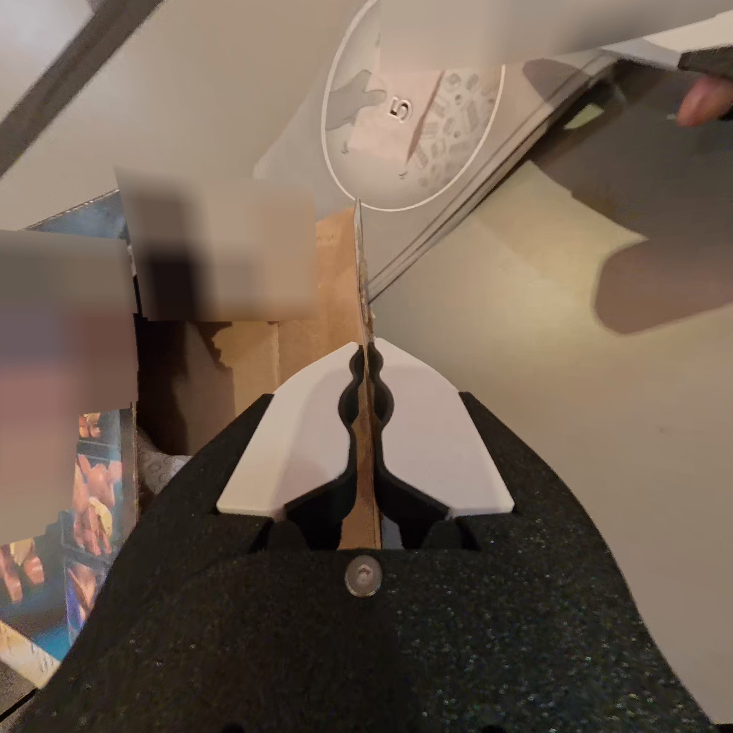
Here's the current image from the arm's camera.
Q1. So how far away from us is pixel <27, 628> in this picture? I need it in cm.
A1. It's 19.8 cm away.

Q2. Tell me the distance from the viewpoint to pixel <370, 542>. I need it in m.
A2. 0.160 m or so.

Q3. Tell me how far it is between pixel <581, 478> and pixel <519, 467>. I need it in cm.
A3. roughly 13.3 cm

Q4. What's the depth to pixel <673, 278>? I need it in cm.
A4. Its depth is about 15.3 cm.

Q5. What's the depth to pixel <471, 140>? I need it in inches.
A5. It's roughly 6.5 in from the lens.

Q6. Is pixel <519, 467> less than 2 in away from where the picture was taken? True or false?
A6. false

